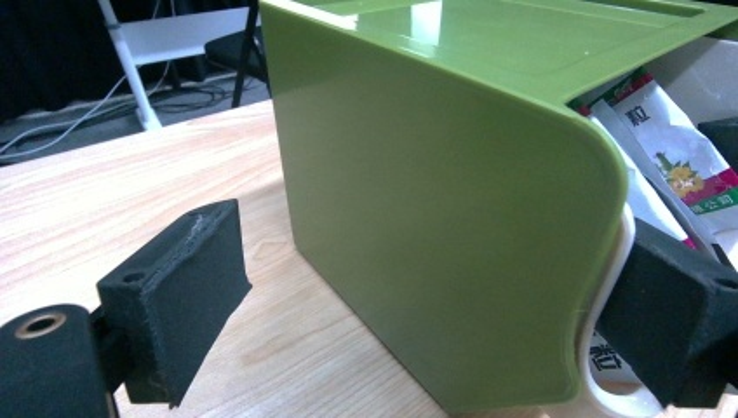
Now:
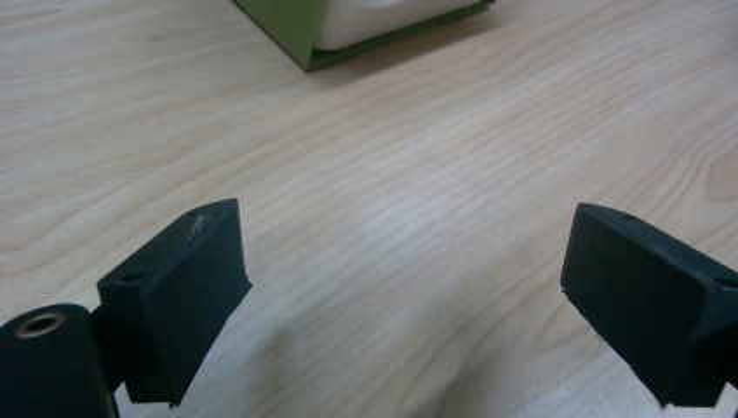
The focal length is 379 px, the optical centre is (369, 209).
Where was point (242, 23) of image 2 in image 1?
[345, 319]
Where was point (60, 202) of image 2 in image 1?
out of view
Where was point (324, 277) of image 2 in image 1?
out of view
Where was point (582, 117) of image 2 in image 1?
out of view
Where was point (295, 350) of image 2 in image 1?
out of view
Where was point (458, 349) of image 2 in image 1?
out of view
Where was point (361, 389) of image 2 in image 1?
out of view
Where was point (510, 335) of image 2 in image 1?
out of view
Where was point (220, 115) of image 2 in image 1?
out of view
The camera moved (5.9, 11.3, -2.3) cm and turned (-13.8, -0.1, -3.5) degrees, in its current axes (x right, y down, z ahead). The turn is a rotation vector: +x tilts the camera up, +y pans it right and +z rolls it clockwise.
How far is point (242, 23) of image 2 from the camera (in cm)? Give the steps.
Match in image 1: (345, 319)
Lens distortion: small
Without the rotation = (345, 319) rotated by (13.8, 0.1, 3.5) degrees = (343, 223)
Disparity in y = 223 − 23 = 200 px
Pixels from centre = 223 − 209 = 14 px
Depth = (focal length × move down − pixels from centre × move ahead) / disparity = (379 × 11.3 − 14 × (-2.3)) / 200 = (4282.7 − (-32.2)) / 200 = 4314.9 / 200 = 21.6 cm
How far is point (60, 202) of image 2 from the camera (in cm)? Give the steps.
Match in image 1: out of view, so can't triangulate
Depth by eye ≈ 13.5 cm
